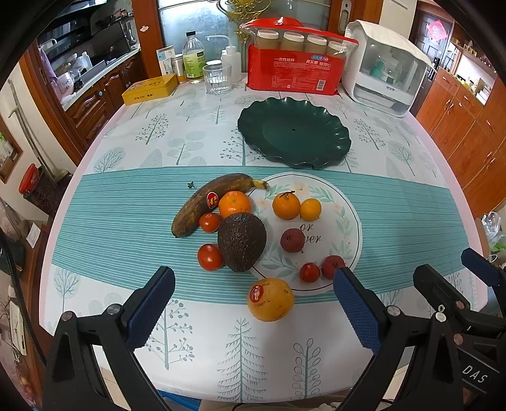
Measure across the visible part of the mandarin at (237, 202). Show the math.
Physical span ≈ 4.4 cm
Endpoints: (218, 206), (249, 200)
Apparent span = √((249 − 218)² + (206 − 200)²) = 32 px
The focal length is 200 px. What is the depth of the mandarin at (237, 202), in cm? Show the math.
Depth = focal length × physical span ÷ apparent span = 200 × 4.4 ÷ 32 = 27.5 cm
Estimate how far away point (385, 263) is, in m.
0.254
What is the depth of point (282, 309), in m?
0.184
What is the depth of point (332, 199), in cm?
31.2
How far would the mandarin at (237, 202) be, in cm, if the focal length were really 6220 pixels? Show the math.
Depth = focal length × physical span ÷ apparent span = 6220 × 4.4 ÷ 32 = 855.3 cm
